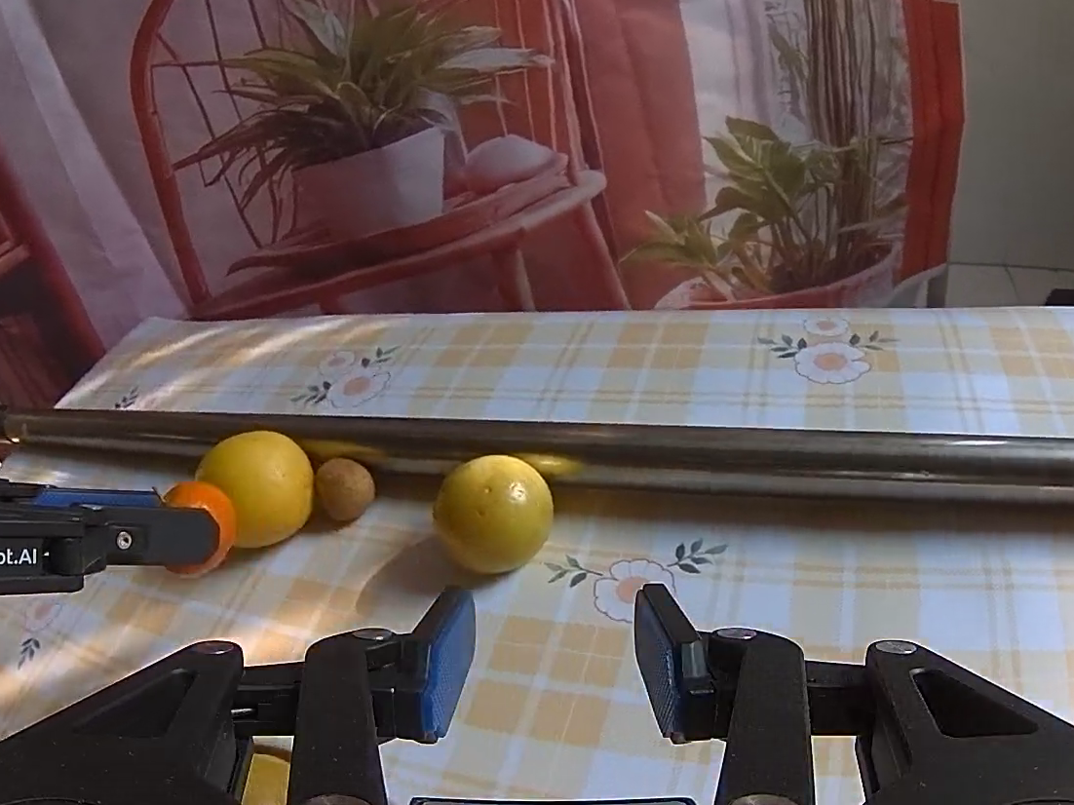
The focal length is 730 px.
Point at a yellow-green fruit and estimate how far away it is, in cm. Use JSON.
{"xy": [494, 515], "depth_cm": 27.4}
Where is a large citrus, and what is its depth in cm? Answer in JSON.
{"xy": [257, 487], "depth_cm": 30.5}
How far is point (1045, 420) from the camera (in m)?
0.283
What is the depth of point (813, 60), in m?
0.674
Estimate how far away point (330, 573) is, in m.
0.309
